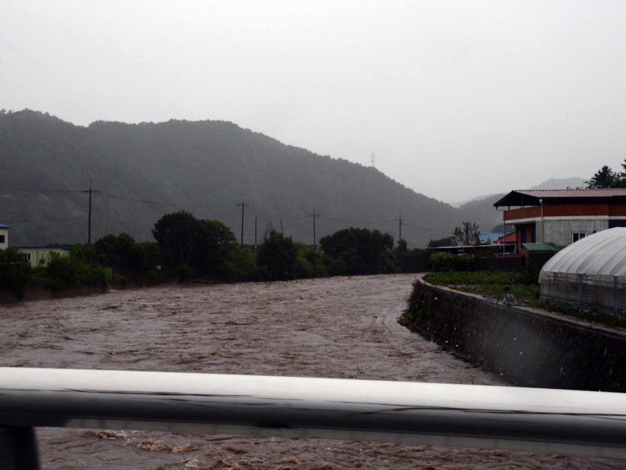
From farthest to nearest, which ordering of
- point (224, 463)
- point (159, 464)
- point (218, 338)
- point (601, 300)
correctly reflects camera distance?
1. point (218, 338)
2. point (601, 300)
3. point (224, 463)
4. point (159, 464)

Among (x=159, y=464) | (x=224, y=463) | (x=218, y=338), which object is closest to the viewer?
(x=159, y=464)

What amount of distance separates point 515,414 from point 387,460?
6.01m

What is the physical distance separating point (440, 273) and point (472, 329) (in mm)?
15359

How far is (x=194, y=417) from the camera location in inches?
48.1

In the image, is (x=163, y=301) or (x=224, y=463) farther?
(x=163, y=301)

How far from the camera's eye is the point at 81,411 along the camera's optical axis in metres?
1.24

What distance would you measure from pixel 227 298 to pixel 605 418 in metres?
40.0

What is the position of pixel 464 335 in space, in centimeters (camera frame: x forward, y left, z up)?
(1502, -386, -256)

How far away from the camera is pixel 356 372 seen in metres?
13.4

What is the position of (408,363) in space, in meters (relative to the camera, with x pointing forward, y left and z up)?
(14.51, -2.35, -3.18)

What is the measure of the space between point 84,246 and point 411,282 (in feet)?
97.4

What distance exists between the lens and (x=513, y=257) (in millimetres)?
32209

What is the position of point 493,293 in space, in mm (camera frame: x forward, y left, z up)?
(16225, -4958, -1616)

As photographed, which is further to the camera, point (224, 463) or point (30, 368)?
point (224, 463)

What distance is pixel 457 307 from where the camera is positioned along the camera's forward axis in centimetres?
1631

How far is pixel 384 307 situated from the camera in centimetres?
3039

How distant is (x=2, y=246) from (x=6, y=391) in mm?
59641

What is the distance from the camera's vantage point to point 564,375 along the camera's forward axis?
8837 millimetres

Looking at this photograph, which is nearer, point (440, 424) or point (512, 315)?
point (440, 424)

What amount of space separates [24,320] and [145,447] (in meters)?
22.5

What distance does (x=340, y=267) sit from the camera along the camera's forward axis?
75.5 m

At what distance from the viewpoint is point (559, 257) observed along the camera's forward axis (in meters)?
16.1
